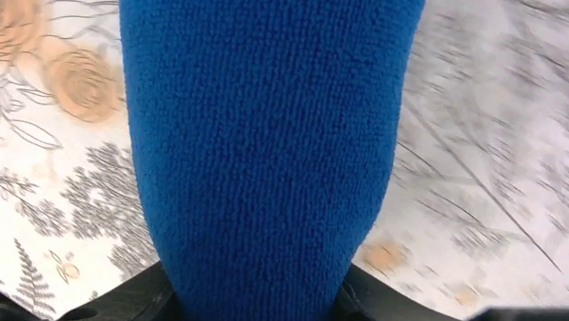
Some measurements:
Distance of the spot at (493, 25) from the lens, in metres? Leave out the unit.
0.149
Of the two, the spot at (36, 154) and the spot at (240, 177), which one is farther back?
spot at (36, 154)
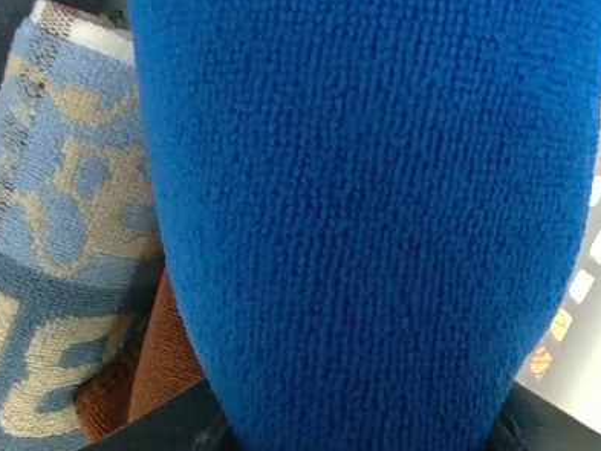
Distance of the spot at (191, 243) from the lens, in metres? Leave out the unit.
0.085
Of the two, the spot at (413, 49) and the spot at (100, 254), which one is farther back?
spot at (100, 254)
